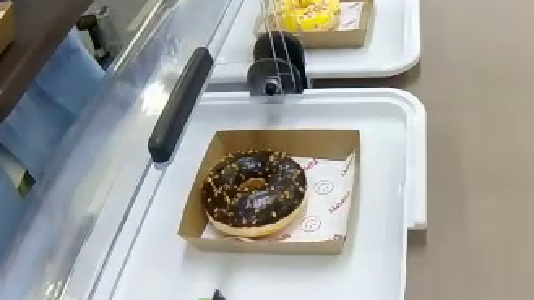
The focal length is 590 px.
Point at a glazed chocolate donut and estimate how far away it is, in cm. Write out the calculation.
Pixel: (252, 193)
Opposite edges: (202, 194), (304, 194)
Apparent span = 304 - 202 = 102 px
Real span ~ 8.9 cm
Distance = focal length * real span / apparent span = 590 * 8.9 / 102 = 51.5 cm
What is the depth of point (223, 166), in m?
0.52
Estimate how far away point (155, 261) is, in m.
0.49
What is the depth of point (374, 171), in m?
0.54
